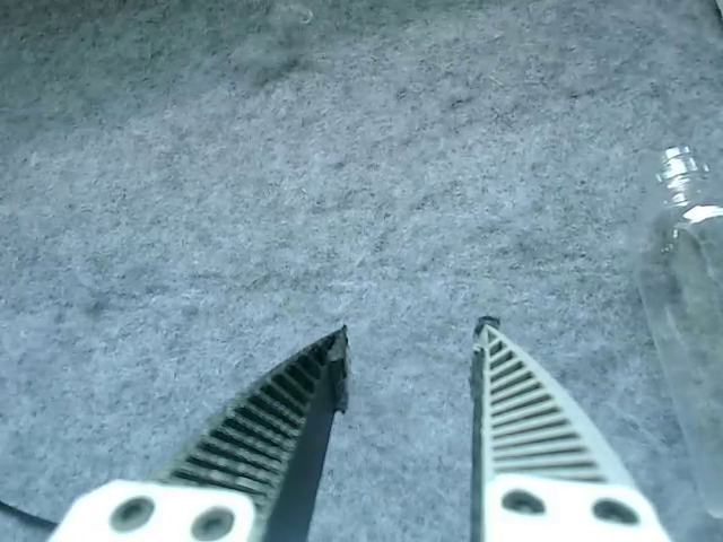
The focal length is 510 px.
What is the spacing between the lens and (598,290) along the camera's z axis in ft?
0.59

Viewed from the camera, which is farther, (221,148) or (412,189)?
(221,148)

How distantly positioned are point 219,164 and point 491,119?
0.403 feet

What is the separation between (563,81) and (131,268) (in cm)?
20.1

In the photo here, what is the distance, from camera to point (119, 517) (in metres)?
0.07

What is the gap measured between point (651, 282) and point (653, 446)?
0.178 ft

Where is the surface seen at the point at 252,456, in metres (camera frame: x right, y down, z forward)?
(-0.019, 0.032, 0.089)

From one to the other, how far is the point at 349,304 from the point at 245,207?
67 mm

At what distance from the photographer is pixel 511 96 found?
218 millimetres

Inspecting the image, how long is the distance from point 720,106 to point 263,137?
189mm

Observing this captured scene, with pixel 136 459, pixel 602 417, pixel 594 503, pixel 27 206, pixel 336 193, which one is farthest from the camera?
pixel 27 206

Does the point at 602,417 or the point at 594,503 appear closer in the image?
the point at 594,503

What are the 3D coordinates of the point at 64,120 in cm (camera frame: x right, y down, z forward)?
(-15.5, -7.9, 26.9)

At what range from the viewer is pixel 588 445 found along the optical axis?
0.09 meters

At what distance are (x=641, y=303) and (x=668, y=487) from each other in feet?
0.19

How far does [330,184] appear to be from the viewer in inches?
8.60

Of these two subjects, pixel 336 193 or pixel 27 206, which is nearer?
pixel 336 193

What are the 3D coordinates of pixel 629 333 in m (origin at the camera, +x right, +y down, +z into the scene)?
(0.090, 0.021, 0.171)

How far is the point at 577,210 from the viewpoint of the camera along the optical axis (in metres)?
0.19

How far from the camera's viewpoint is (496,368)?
109 millimetres

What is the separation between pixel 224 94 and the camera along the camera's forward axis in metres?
0.25

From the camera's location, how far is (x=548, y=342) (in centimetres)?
17.5

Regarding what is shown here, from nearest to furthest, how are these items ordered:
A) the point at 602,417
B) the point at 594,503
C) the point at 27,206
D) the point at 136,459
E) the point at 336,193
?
the point at 594,503 → the point at 602,417 → the point at 136,459 → the point at 336,193 → the point at 27,206
